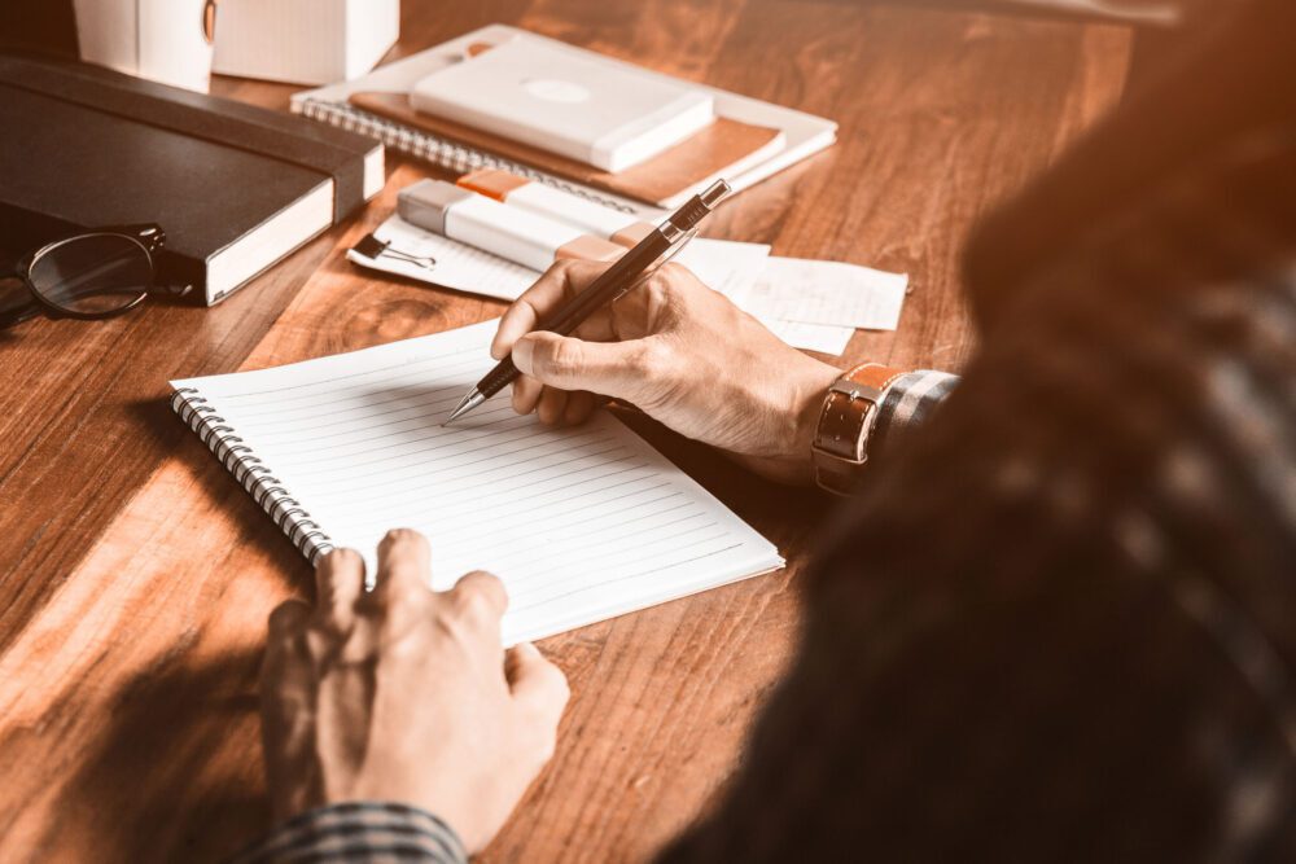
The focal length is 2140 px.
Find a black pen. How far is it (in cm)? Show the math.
Pixel: (605, 286)
Endpoints: (442, 424), (727, 185)
Apparent size = √((727 - 442)² + (424 - 185)²) = 372 px
True size ≈ 13.9 cm
Depth = focal length · true size / apparent size = 2140 · 13.9 / 372 = 80.0 cm
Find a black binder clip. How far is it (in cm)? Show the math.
Pixel: (386, 250)
Endpoints: (351, 246), (436, 264)
Apparent size = √((436 - 351)² + (264 - 246)²) = 87 px
True size ≈ 3.7 cm
Depth = focal length · true size / apparent size = 2140 · 3.7 / 87 = 91.0 cm
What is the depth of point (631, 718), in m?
0.674
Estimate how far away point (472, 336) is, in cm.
85.2
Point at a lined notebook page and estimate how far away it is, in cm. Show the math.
Pixel: (484, 482)
Endpoints: (173, 384), (779, 565)
Apparent size = √((779 - 173)² + (565 - 384)²) = 632 px
True size ≈ 22.3 cm
Depth = focal length · true size / apparent size = 2140 · 22.3 / 632 = 75.5 cm
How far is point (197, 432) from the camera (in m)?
0.765
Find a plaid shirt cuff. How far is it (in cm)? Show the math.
Pixel: (909, 404)
Endpoints: (868, 443), (946, 372)
Apparent size = √((946 - 868)² + (443 - 372)²) = 105 px
True size ≈ 3.9 cm
Depth = focal length · true size / apparent size = 2140 · 3.9 / 105 = 79.5 cm
